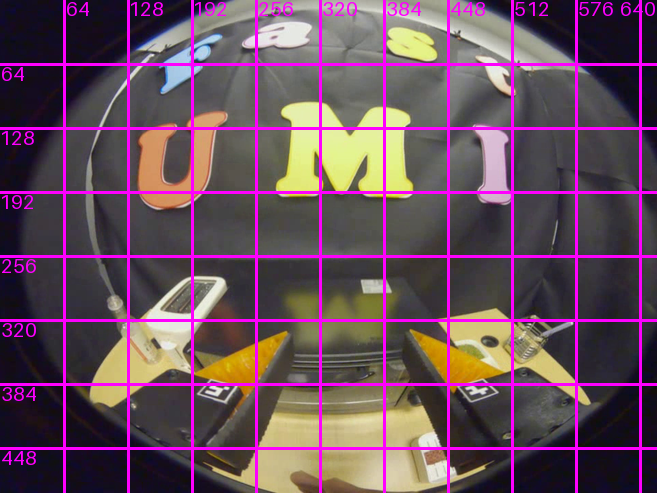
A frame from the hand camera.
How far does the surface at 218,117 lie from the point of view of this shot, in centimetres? about 49.8 cm
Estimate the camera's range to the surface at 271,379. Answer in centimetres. about 9.2 cm
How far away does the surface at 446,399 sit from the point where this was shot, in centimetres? about 5.7 cm
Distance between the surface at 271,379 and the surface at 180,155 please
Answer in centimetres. about 74.1 cm
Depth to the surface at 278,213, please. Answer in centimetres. about 59.8 cm
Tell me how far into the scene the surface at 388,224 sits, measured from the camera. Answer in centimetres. about 61.2 cm
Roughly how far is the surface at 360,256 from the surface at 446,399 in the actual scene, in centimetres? about 56.3 cm
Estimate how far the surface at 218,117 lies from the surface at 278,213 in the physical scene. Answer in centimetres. about 42.3 cm
